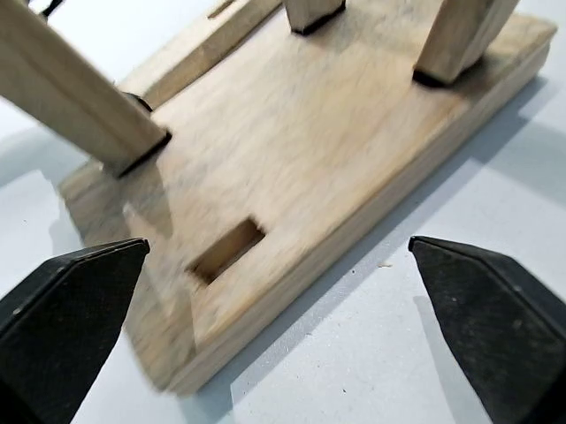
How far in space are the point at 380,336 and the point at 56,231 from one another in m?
0.197

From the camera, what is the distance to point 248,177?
0.123m

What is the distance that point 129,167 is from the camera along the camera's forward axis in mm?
155

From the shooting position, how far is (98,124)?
0.132 meters

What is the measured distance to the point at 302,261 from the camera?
0.099 m

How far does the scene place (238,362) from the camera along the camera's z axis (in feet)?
0.365

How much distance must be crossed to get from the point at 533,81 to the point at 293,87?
124 millimetres

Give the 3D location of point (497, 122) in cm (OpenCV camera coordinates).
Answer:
(10.6, -5.2, 13.1)

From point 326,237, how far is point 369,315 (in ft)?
0.124

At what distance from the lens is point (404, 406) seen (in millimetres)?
92

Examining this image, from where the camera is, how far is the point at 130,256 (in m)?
0.085

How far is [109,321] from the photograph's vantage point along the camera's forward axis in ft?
0.247

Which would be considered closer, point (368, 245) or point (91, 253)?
point (91, 253)

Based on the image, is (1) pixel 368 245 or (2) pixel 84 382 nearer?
(2) pixel 84 382

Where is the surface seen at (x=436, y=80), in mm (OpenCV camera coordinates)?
(67, -64, 116)

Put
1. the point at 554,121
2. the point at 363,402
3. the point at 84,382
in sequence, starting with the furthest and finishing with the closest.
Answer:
the point at 554,121
the point at 363,402
the point at 84,382

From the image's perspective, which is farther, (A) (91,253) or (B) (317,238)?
(B) (317,238)

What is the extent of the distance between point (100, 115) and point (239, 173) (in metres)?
0.074

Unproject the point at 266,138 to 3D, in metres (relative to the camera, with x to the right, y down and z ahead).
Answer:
(-0.007, -0.045, 0.132)

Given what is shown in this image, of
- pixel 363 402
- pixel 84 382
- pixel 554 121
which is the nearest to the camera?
pixel 84 382

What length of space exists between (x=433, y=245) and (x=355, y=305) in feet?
0.140

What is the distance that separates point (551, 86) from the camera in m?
0.133

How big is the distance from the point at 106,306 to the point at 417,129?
0.408ft
